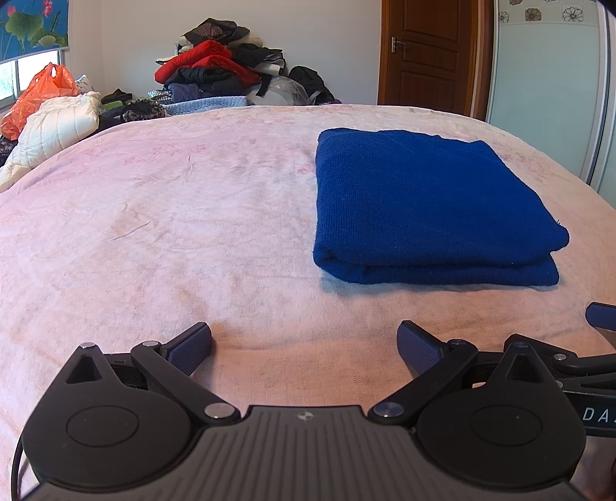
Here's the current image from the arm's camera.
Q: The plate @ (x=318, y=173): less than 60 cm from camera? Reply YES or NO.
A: Plate not found.
Q: By what amount is pixel (x=451, y=88) deeper than pixel (x=469, y=376) in centimeters? A rough figure will do.
A: 193 cm.
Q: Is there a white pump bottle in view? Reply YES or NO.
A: NO.
Q: Find the pink bedspread and give the pixel.
A: (x=154, y=231)
Q: Looking at this photo, what's the depth of pixel (x=215, y=44) in centimeters? A rough figure will do.
A: 139 cm.
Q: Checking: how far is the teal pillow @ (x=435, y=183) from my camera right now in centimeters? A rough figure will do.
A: No teal pillow visible.
